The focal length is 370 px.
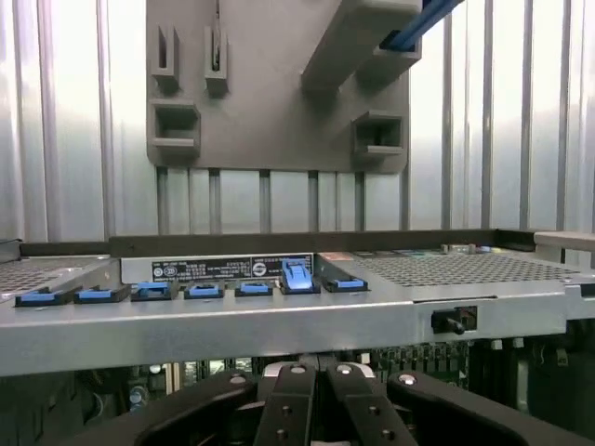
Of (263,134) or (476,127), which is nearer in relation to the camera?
(263,134)

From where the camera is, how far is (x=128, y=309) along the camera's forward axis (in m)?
0.131

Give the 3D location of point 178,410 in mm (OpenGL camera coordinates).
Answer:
(-27, -41, -81)

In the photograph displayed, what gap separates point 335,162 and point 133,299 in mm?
204

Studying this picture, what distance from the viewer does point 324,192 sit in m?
0.305

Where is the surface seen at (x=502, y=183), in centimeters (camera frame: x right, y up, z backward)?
(18.8, 4.0, -33.2)

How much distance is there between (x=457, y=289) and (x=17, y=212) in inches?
11.77

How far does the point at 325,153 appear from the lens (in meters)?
0.300

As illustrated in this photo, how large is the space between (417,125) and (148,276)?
0.252 m

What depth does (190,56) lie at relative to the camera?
0.896 feet

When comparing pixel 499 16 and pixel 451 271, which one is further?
pixel 499 16

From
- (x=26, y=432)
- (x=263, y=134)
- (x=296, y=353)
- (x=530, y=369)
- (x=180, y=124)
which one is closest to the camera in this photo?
(x=296, y=353)

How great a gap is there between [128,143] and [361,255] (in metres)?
0.195

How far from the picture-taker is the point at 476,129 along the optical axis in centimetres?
32.6

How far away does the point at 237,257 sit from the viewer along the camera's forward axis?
0.279 metres

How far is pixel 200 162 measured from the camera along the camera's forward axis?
0.928ft

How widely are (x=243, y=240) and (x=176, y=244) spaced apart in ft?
0.163

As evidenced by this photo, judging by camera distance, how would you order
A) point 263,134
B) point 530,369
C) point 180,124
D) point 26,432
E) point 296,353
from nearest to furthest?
point 296,353 < point 26,432 < point 180,124 < point 263,134 < point 530,369

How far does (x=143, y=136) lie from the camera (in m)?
0.277

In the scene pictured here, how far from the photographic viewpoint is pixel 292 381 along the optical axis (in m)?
0.097

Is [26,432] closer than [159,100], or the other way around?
[26,432]

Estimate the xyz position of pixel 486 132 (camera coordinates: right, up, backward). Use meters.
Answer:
(0.171, 0.086, -0.328)

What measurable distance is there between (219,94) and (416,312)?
22.2 cm
